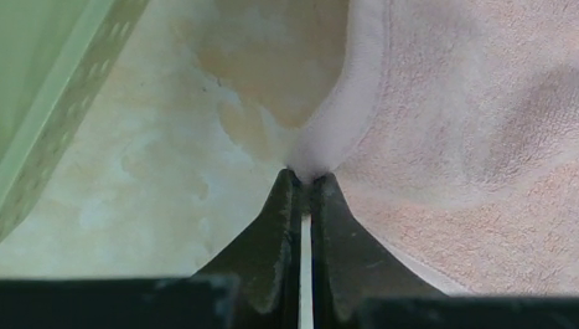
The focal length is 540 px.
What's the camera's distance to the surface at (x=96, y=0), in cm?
12.4 cm
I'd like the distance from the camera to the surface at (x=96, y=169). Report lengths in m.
0.218 m
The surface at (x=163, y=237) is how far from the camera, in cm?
22.6 cm
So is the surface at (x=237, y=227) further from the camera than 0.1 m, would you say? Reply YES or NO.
YES
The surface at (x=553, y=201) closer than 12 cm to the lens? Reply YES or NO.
NO
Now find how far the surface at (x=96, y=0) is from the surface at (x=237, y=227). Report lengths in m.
0.123 m
